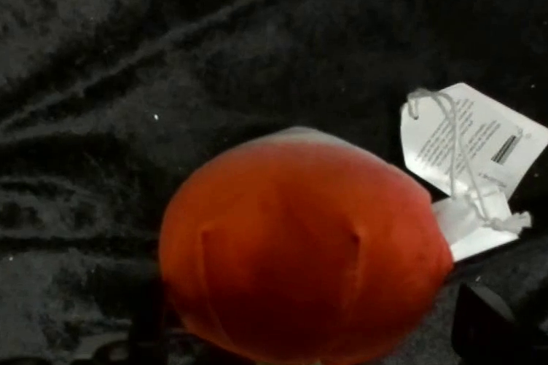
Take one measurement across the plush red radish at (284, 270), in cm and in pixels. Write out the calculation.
Actual size ≈ 6.8 cm
Opposite edges: (211, 342), (391, 165)
Size in the image = sqrt((391 - 211)^2 + (342 - 165)^2) = 252 px
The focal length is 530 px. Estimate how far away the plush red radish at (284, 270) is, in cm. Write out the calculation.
Depth = focal length * actual size / size in the image = 530 * 6.8 / 252 = 14.3 cm
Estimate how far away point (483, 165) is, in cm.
19.4
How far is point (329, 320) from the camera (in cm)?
13.3
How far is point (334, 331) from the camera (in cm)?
13.5
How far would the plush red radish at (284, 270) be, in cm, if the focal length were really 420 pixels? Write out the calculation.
Depth = focal length * actual size / size in the image = 420 * 6.8 / 252 = 11.3 cm
